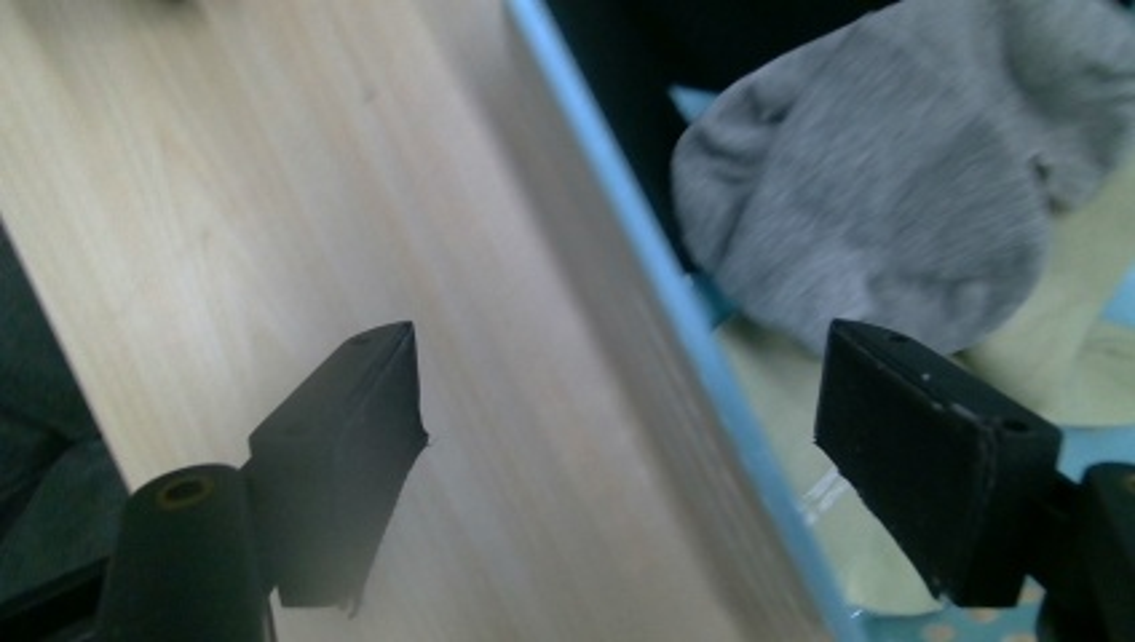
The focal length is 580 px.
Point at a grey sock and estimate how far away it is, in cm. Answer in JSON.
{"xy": [876, 212], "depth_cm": 16.9}
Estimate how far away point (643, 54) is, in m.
0.20
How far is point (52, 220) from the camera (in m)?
0.22
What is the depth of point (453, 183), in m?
0.22
